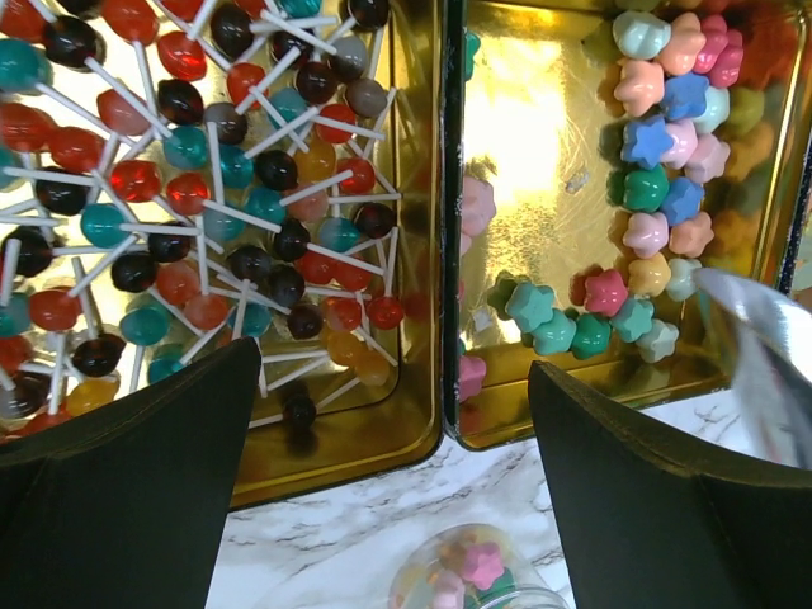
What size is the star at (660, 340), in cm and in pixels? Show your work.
Actual span ≈ 2.4 cm
Edge pixels: (644, 360), (673, 325)
Apparent span = √((673 - 644)² + (360 - 325)²) = 45 px
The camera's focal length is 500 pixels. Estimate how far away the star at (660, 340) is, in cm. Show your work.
Depth = focal length · actual span / apparent span = 500 · 2.4 / 45 = 26.7 cm
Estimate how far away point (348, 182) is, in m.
0.18
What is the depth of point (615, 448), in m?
0.09
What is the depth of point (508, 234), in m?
0.23
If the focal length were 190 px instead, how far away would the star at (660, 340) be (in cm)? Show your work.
Depth = focal length · actual span / apparent span = 190 · 2.4 / 45 = 10.1 cm
